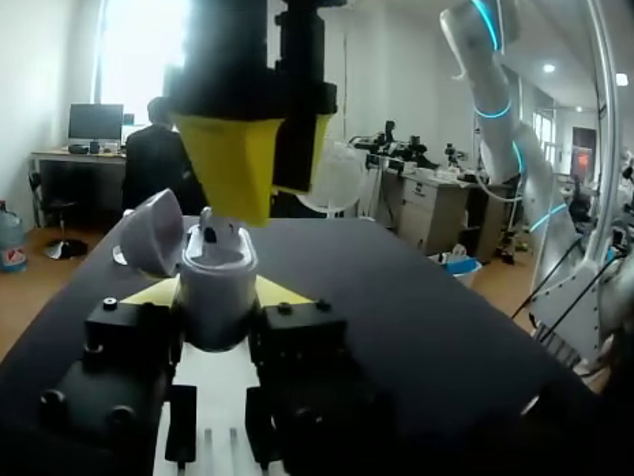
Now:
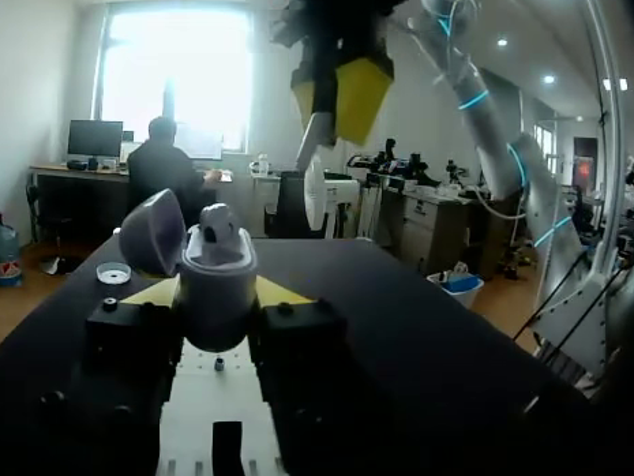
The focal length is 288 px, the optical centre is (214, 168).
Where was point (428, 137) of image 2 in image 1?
[429, 120]
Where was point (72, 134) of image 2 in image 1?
[73, 118]
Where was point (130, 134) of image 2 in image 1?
[130, 117]
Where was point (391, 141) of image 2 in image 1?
[391, 123]
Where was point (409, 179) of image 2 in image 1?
[409, 161]
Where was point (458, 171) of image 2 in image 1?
[457, 154]
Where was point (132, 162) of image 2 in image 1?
[133, 147]
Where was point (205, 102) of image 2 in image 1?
hidden
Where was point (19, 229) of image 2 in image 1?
[23, 215]
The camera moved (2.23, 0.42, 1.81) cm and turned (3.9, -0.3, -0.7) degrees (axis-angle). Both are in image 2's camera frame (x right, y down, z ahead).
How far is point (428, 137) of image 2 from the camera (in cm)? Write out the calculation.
Match in image 1: (429, 120)
Lens distortion: too large to triangulate
Depth by eye ≈ 248.2 cm
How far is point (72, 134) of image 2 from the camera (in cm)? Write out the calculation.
Match in image 1: (73, 118)
Lens distortion: too large to triangulate
Depth by eye ≈ 250.2 cm
